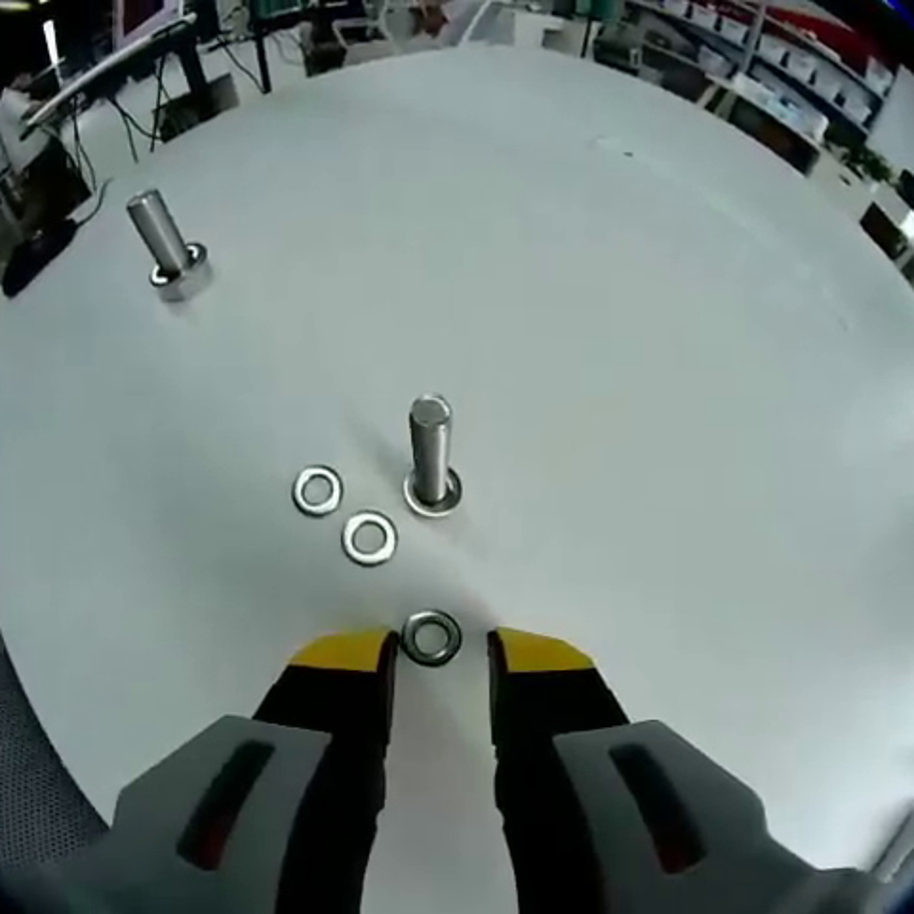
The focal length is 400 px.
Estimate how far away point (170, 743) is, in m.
0.101
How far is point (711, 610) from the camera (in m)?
0.121
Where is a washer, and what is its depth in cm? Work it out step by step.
Pixel: (368, 518)
Edge pixels: (370, 511), (370, 566)
Apparent size = 566 - 511 = 55 px
Real size ~ 1.9 cm
Distance from the camera = focal length * real size / apparent size = 400 * 1.9 / 55 = 13.8 cm
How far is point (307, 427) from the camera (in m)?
0.152
